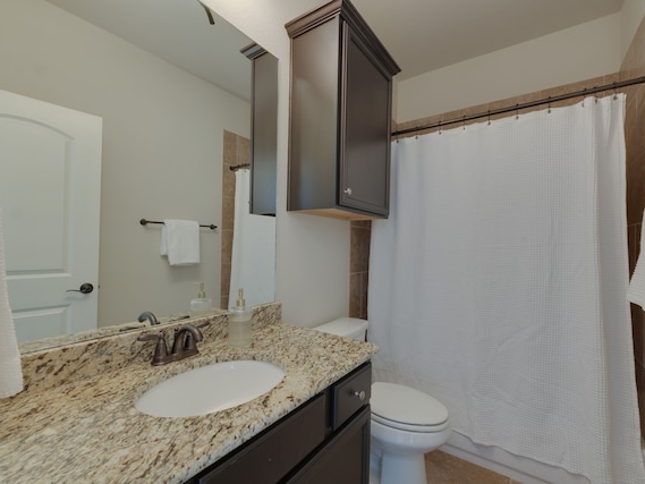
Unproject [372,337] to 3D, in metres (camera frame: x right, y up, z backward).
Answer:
(0.34, -0.63, -1.88)

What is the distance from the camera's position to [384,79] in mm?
1525

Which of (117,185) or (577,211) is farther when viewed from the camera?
(577,211)

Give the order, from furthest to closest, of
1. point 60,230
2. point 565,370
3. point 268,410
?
point 565,370, point 60,230, point 268,410

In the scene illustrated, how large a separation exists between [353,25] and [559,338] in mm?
1711

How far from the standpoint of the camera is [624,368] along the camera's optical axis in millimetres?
1190

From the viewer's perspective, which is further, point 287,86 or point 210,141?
point 287,86

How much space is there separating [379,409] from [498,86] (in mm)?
2211

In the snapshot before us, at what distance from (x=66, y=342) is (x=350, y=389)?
0.81 metres

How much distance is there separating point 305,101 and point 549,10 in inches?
62.0

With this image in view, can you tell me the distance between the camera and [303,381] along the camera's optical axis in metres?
0.76

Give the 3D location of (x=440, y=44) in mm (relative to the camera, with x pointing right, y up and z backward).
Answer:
(814, 1354, -1926)

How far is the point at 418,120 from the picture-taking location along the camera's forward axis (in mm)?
2296

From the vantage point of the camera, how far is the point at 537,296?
1.36 metres

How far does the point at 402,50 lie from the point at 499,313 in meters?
1.85

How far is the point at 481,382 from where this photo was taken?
1.50 meters

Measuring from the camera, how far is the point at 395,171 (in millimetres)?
1823

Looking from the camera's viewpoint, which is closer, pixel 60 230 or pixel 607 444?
pixel 60 230

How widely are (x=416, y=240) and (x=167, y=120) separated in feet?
4.56

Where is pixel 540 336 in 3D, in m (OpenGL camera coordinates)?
(1.06, -0.46, -1.35)

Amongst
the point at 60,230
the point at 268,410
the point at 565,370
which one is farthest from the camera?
the point at 565,370

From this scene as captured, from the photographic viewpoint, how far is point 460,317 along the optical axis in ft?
5.13

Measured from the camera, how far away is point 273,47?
1302 millimetres
